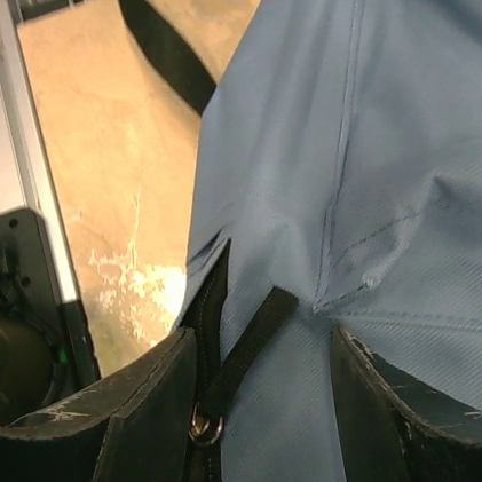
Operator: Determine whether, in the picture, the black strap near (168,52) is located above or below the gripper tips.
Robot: above
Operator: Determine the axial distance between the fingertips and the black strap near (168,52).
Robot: 22.9 cm
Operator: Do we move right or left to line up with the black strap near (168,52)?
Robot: left
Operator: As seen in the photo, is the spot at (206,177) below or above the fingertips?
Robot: above
